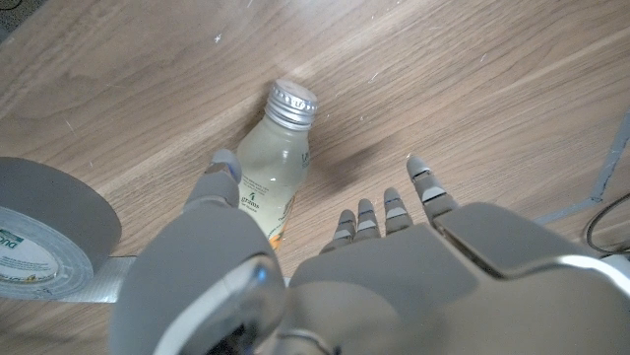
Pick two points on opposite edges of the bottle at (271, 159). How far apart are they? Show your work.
True span: about 5.7 cm
Endpoints: (238, 147), (306, 173)
Span in pixels = sqrt((306 - 238)^2 + (173 - 147)^2) = 73 px
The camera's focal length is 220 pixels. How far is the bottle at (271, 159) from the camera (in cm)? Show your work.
Distance from the camera = focal length * true span / span in pixels = 220 * 5.7 / 73 = 17.2 cm
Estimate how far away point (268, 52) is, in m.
0.173
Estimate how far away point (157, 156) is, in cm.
21.1
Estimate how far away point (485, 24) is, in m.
0.179
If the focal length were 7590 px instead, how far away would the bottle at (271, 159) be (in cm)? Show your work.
Distance from the camera = focal length * true span / span in pixels = 7590 * 5.7 / 73 = 592.6 cm
